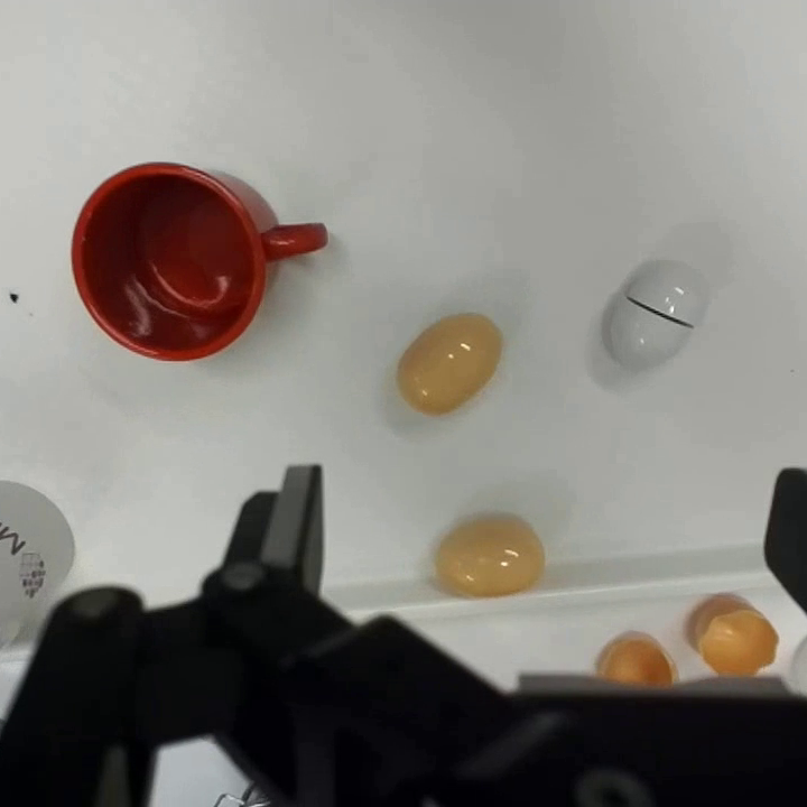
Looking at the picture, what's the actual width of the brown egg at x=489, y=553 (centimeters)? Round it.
About 6cm.

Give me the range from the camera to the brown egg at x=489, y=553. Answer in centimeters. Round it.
About 48cm.

